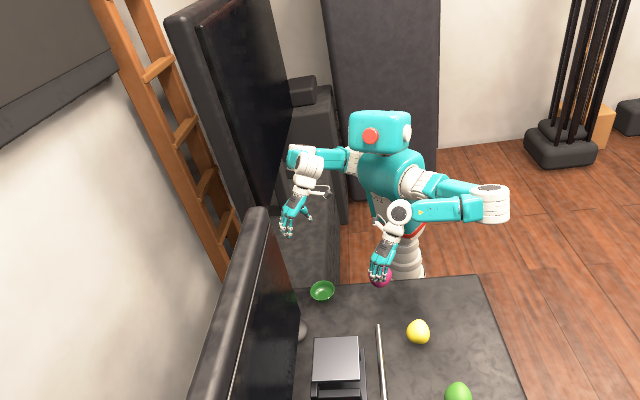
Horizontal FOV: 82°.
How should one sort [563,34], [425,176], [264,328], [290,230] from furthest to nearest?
1. [563,34]
2. [425,176]
3. [290,230]
4. [264,328]

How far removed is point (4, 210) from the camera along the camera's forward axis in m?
0.87

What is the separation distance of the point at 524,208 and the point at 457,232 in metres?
0.49

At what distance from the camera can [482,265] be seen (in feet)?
6.81

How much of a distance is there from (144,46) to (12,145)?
70.0 cm

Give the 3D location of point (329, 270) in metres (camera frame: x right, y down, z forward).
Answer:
(0.045, 0.332, 1.737)

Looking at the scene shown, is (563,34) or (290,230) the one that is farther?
(563,34)

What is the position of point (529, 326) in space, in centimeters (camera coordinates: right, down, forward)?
(99.1, 59.8, 174.3)

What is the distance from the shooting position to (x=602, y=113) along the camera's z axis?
101.39 inches

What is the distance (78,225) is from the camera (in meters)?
1.08

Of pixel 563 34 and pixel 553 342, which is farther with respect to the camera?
pixel 563 34

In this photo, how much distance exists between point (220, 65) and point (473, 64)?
2.25m

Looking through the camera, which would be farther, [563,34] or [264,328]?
[563,34]

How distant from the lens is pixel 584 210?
2.28 metres

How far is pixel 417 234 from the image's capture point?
127.2 centimetres

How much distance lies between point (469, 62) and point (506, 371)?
240.4 cm

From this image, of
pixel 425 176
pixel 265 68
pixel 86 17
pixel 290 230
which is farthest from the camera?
pixel 265 68

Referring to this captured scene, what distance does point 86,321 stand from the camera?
1068mm

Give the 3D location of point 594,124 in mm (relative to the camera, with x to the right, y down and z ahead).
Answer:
(1826, -502, 2451)

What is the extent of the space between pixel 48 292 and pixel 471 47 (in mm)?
2798

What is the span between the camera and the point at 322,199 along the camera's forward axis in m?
2.03

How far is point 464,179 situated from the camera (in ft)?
8.99

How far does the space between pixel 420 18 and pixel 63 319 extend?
2.02m
